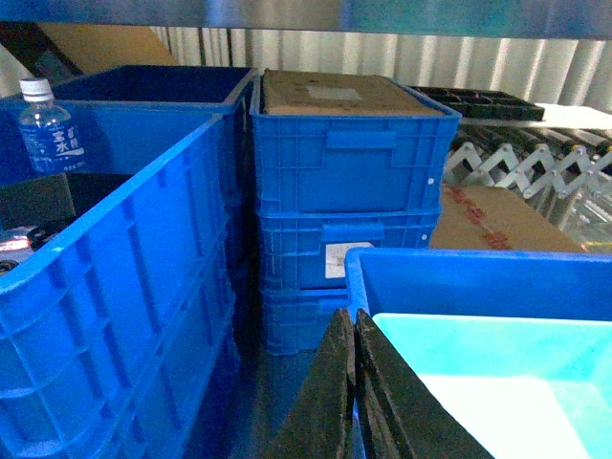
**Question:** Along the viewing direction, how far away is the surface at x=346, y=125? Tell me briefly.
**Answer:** Estimated at 56.4cm.

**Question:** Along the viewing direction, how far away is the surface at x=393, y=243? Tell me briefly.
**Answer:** Estimated at 67.0cm.

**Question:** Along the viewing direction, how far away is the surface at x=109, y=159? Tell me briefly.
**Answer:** Estimated at 58.4cm.

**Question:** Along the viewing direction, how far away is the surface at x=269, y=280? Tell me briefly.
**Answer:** Estimated at 68.5cm.

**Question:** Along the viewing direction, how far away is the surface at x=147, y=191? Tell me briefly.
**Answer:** Estimated at 33.5cm.

